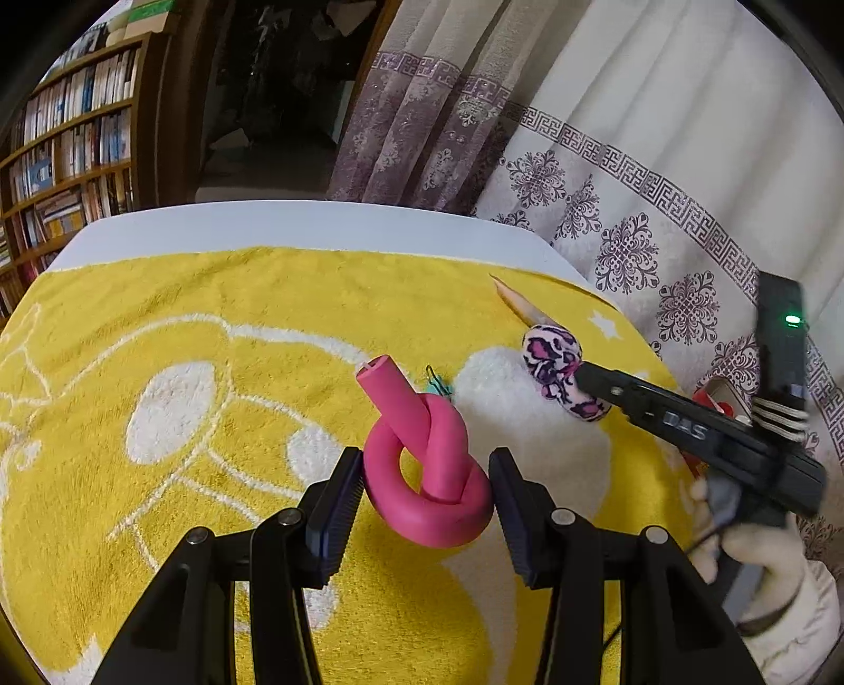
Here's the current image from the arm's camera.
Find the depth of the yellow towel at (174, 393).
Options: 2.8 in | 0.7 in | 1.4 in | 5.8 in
5.8 in
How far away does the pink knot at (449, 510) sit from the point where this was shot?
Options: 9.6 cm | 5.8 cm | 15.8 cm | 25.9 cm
9.6 cm
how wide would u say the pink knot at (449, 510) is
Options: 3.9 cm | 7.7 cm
3.9 cm
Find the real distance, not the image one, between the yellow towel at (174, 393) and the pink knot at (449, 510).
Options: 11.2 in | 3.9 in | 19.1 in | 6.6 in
6.6 in
